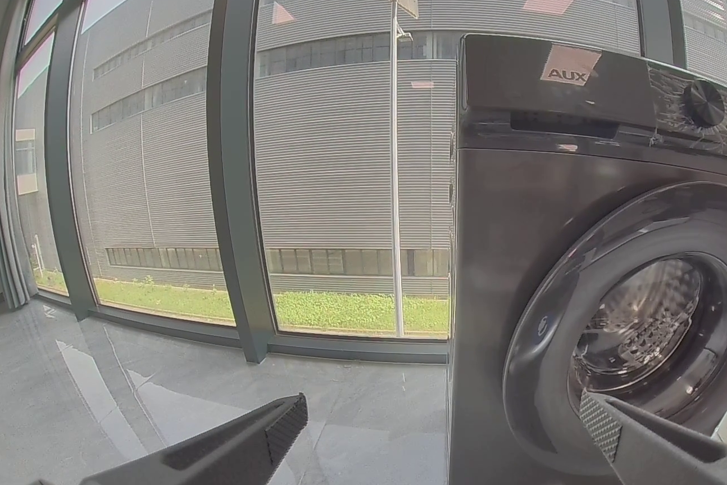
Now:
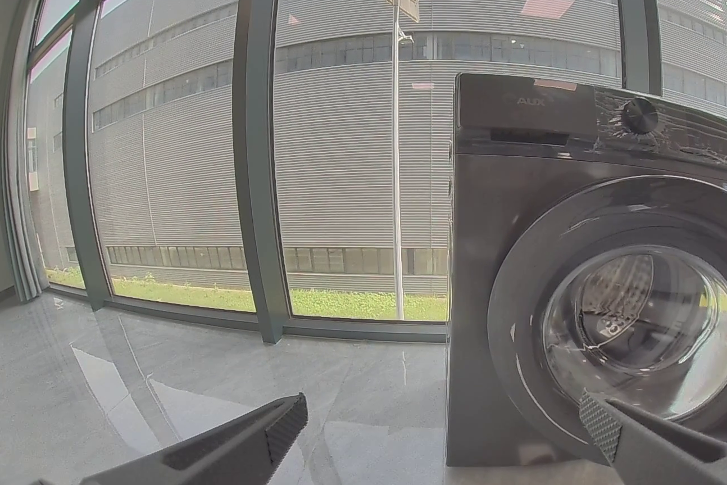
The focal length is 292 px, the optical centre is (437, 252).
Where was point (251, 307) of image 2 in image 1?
[234, 322]
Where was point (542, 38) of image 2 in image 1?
[554, 23]
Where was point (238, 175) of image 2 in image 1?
[214, 178]
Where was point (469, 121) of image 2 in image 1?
[476, 101]
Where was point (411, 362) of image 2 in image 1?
[406, 386]
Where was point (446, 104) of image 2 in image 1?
[446, 102]
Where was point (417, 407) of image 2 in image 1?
[414, 443]
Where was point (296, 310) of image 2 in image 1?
[283, 326]
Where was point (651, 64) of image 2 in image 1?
[674, 57]
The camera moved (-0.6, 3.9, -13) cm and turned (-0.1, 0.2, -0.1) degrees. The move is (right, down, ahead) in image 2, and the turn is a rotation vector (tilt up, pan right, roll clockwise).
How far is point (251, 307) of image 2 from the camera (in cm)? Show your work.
Match in image 1: (234, 322)
Lens distortion: too large to triangulate
Depth ≈ 124.1 cm
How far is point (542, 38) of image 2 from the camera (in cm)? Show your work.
Match in image 1: (554, 23)
Lens distortion: too large to triangulate
Depth ≈ 90.9 cm
